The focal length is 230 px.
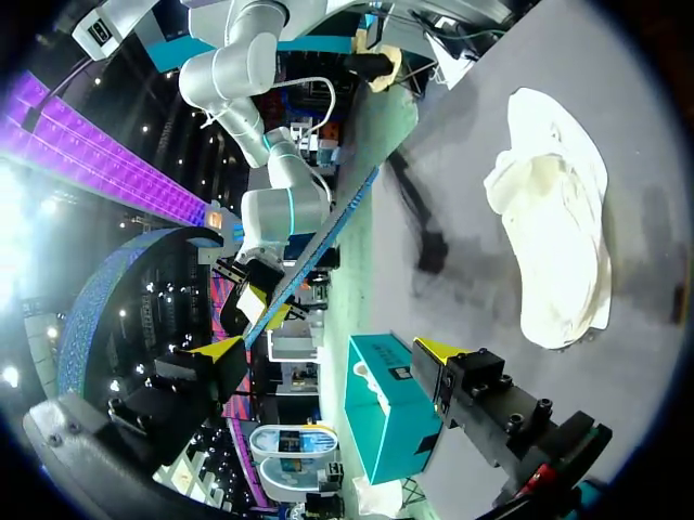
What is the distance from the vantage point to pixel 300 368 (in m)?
6.70

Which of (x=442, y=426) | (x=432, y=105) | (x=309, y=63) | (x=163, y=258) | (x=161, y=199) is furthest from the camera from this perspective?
(x=163, y=258)

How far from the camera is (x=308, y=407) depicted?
6251mm

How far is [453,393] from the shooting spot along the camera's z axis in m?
0.06

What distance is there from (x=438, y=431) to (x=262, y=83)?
781 millimetres

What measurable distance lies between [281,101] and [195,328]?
22.008ft

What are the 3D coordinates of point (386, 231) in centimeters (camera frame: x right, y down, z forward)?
(16.4, -9.8, 78.7)

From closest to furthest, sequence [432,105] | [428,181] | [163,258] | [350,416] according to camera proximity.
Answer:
[428,181] → [350,416] → [432,105] → [163,258]

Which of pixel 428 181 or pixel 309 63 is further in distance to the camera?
pixel 309 63

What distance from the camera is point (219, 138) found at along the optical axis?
5.81m

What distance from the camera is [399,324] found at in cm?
65.4

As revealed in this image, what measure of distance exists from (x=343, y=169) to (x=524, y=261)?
5.15 metres

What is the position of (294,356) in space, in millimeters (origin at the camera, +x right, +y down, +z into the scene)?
(-1411, 3047, 6631)

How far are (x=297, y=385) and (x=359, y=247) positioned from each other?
5197mm

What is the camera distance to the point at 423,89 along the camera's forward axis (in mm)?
1594

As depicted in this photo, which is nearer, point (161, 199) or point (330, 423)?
point (161, 199)

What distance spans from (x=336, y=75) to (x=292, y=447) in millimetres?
8414

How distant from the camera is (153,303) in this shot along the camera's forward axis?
4.09 m

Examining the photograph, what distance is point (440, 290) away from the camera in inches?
17.83

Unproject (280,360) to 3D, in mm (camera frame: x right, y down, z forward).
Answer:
(-1833, 3117, 6461)

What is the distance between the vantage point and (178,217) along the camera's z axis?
14.755 ft

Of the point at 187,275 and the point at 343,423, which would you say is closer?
the point at 343,423

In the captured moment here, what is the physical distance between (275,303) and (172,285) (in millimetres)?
6415
